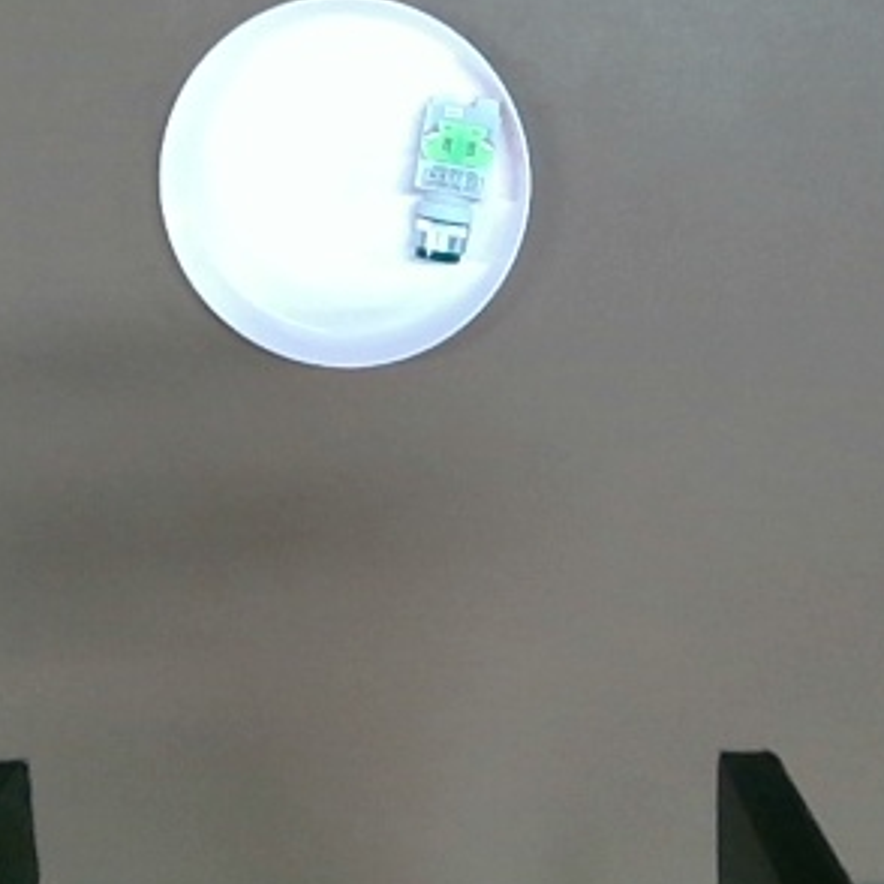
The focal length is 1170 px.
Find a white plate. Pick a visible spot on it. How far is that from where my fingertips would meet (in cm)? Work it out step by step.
Where the fingertips would meet: pixel (375, 777), depth ≈ 16.4 cm
White plate: pixel (287, 196), depth ≈ 59.2 cm
Forward = object depth - fingertip depth = 59.2 - 16.4 = 42.8 cm
Right of the fingertips ≈ -7.3 cm
Down from the fingertips ≈ -13.9 cm
Distance = √(forward² + right² + down²) = √(42.8² + (-7.3)² + (-13.9)²) = 45.6 cm
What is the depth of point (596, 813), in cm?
66.0
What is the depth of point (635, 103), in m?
0.589
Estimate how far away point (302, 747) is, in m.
0.650
